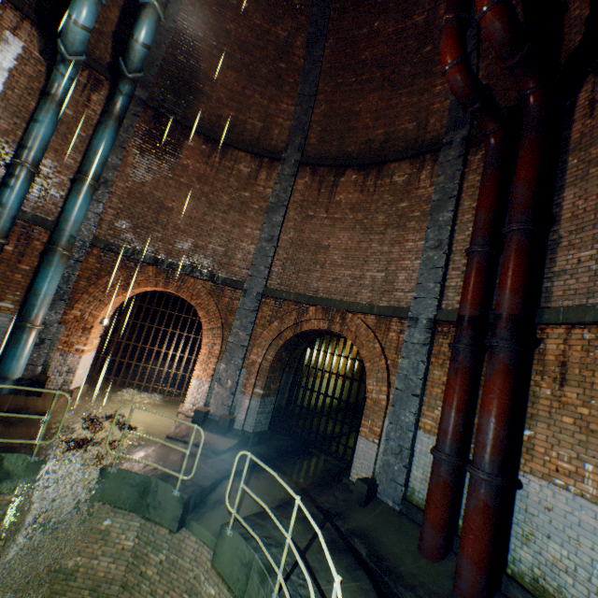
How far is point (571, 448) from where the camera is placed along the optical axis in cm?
434

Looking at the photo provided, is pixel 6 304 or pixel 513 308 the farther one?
pixel 6 304

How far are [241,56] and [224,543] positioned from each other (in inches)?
557

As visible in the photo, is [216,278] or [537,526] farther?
[216,278]

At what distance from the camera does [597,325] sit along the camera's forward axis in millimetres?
4457

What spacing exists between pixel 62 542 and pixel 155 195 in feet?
30.4

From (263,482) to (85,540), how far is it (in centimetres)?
376

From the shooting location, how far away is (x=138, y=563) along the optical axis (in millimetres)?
6031

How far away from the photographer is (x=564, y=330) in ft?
16.0

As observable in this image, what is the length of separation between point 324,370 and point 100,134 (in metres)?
10.7

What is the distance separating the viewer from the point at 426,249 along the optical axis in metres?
7.71

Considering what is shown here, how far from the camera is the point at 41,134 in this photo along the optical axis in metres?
7.80

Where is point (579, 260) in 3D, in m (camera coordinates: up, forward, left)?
(0.64, 4.96, -4.66)

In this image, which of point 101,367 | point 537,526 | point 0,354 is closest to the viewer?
point 537,526

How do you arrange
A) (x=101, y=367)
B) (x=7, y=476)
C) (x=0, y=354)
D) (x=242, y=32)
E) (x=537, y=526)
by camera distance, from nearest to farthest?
1. (x=537, y=526)
2. (x=7, y=476)
3. (x=0, y=354)
4. (x=242, y=32)
5. (x=101, y=367)

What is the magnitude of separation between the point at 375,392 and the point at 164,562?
5.65 meters

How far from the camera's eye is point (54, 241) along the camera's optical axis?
8156mm

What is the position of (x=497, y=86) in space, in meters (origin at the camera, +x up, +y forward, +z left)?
(5.43, 7.64, -5.07)

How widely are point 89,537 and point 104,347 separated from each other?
709cm

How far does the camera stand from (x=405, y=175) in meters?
9.16

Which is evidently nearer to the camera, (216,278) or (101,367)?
(216,278)

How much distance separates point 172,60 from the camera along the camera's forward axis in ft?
33.3

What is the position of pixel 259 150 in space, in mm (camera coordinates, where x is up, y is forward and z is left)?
(5441, 10984, 1459)
